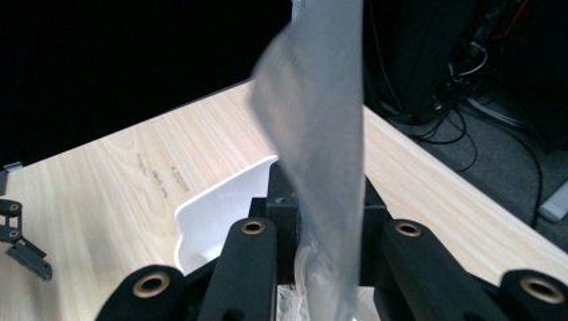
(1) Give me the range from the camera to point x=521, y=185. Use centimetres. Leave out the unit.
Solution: 120.2
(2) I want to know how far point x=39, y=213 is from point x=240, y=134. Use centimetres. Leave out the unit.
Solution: 27.0
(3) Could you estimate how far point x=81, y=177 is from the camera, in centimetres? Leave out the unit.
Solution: 38.8
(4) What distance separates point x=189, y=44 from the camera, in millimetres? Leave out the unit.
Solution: 614
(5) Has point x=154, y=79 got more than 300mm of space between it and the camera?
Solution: Yes
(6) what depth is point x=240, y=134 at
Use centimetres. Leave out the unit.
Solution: 44.1
